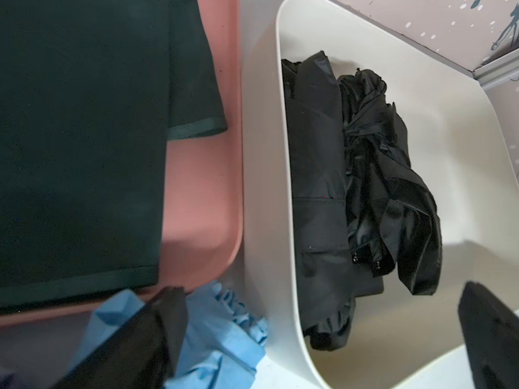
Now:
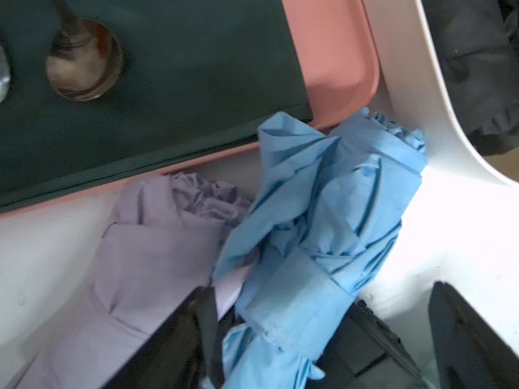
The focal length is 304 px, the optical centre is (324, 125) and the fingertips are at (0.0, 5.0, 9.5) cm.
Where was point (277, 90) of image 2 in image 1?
[127, 245]
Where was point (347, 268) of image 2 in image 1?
out of view
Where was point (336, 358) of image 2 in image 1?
out of view
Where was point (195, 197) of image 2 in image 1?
out of view
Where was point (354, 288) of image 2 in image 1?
out of view
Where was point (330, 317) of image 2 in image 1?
out of view
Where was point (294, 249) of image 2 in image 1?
out of view
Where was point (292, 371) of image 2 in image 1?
out of view
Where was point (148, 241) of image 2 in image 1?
out of view
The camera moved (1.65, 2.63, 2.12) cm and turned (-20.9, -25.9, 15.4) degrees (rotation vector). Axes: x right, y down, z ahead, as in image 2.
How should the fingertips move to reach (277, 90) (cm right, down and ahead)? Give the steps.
Match in image 1: (127, 245)
Lens distortion: small, but non-square pixels can throw off triangulation
Depth ≈ 18.4 cm
Right of the camera = (x − centre x) × depth / focal length = (277 − 324) × 18.4 / 304 = -2.8 cm
Down from the camera = (y − centre y) × depth / focal length = (90 − 125) × 18.4 / 304 = -2.1 cm
Offset = (right, down, depth) − fingertips = (-2.8, -2.1, 18.4) − (0.0, 5.0, 9.5) = (-2.8, -7.1, 8.9) cm
Would the fingertips close on that exact spot? no
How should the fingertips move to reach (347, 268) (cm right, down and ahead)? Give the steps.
Match in image 1: out of view, so can't triangulate
Depth ≈ 13.6 cm
Right of the camera ≈ 1.1 cm
Down from the camera ≈ 6.0 cm
Offset = (right, down, depth) − fingertips = (1.1, 6.0, 13.6) − (0.0, 5.0, 9.5) = (1.1, 1.0, 4.1) cm
Would the fingertips close on that exact spot? no
